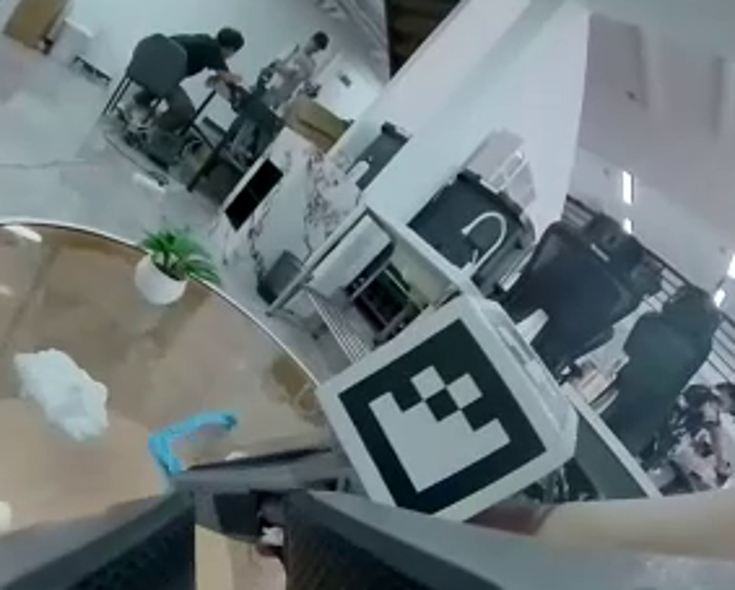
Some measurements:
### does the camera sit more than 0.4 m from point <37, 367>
nope

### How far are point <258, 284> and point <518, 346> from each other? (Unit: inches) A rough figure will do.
roughly 82 in

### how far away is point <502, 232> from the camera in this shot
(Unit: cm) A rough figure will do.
roughly 183 cm

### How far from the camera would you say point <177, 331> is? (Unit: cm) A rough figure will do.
roughly 42 cm

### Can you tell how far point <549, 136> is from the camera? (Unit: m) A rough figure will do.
roughly 4.03 m

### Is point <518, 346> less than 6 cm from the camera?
nope

